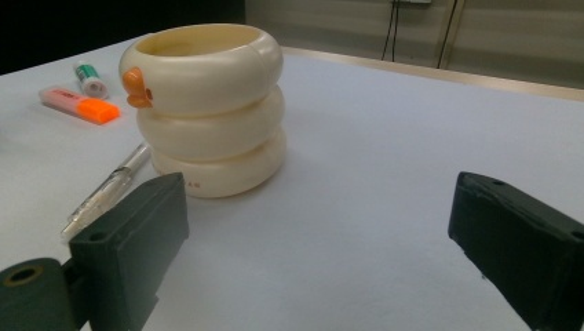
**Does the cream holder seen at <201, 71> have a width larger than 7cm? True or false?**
True

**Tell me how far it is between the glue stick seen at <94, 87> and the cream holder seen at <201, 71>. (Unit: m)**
0.271m

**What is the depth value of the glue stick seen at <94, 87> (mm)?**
351mm

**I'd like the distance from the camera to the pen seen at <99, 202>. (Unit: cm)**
20.3cm

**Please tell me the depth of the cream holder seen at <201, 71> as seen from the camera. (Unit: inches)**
6.2in

